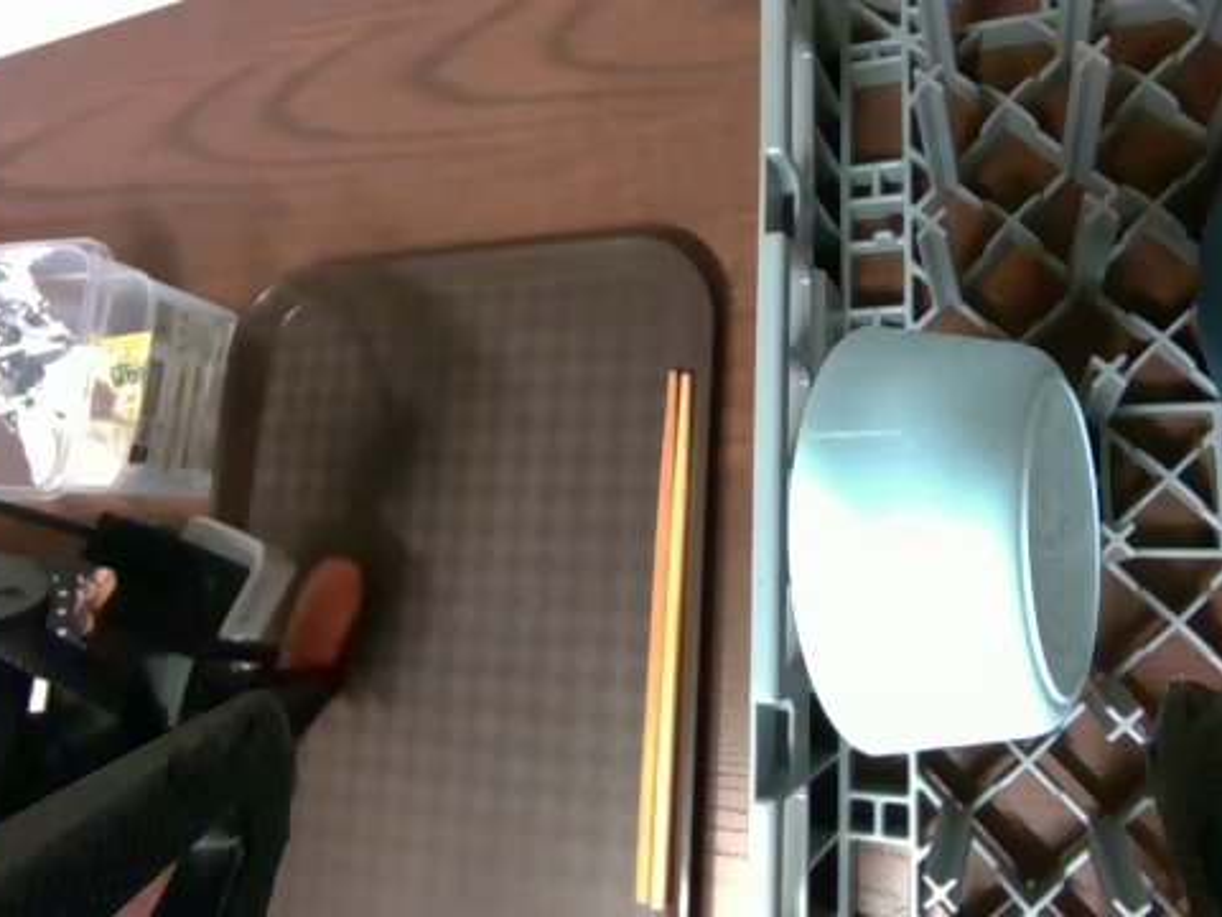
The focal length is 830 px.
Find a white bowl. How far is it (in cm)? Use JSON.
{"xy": [945, 518], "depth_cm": 17.9}
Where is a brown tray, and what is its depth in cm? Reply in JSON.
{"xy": [446, 403], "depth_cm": 43.7}
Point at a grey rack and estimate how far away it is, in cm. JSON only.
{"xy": [1001, 131], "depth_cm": 35.5}
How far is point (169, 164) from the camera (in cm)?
54.1
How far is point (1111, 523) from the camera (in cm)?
31.6
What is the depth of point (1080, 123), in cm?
29.9
